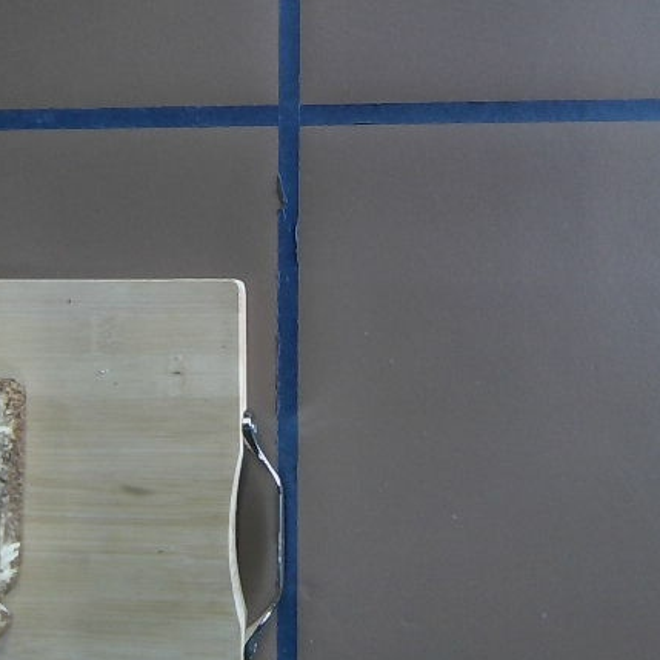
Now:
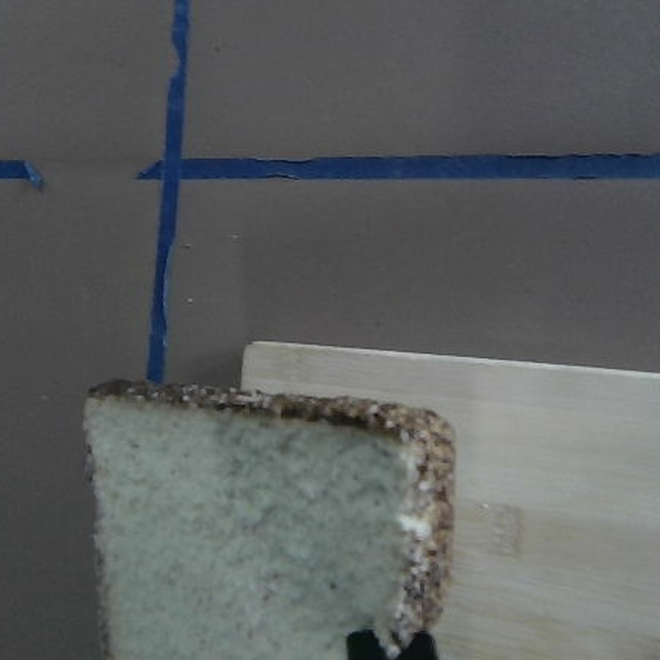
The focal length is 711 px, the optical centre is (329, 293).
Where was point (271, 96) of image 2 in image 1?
out of view
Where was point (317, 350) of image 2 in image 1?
out of view
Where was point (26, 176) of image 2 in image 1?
out of view
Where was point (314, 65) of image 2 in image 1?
out of view
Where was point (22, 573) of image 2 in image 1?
out of view
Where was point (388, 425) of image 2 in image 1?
moved
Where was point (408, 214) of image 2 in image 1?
out of view
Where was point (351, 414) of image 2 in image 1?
moved
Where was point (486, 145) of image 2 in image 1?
out of view
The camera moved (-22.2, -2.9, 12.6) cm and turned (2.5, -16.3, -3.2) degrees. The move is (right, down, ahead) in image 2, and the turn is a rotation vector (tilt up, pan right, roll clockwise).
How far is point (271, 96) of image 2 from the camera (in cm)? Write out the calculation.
Match in image 1: out of view, so can't triangulate
Depth ≈ 33.5 cm
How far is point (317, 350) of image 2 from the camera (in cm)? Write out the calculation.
Match in image 1: out of view, so can't triangulate
Depth ≈ 30.8 cm
